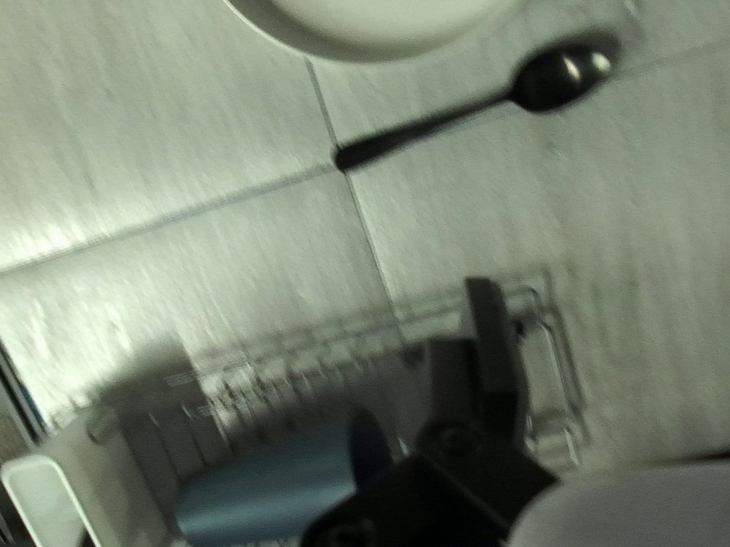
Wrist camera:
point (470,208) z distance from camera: 19.9 in
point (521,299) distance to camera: 20.4 in
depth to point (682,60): 18.1 in
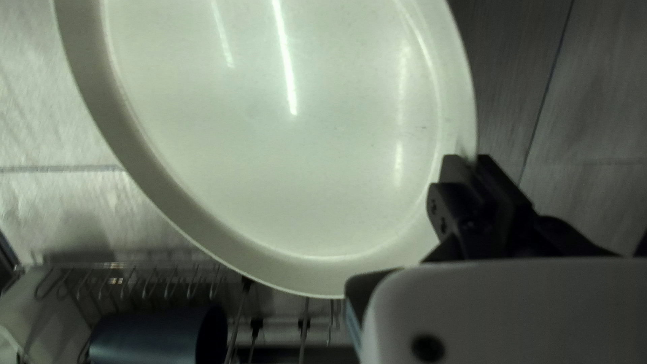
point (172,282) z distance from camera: 19.7 in
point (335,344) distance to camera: 21.9 in
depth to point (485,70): 13.4 in
